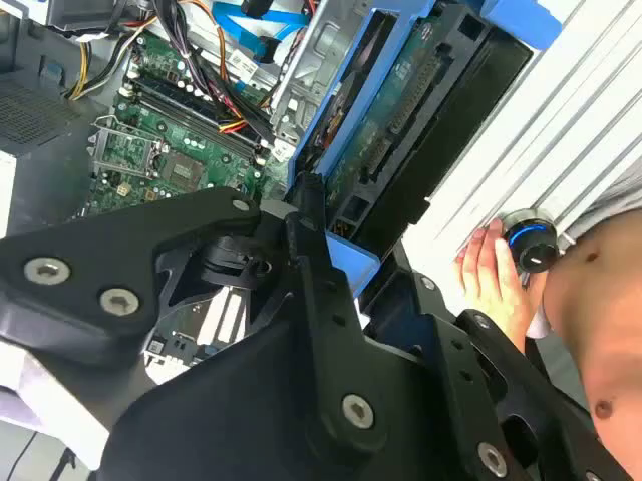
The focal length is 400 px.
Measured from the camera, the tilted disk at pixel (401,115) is 108mm away.
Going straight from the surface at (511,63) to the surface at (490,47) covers 7mm.
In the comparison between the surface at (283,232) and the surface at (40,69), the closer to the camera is the surface at (283,232).
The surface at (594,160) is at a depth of 454mm.
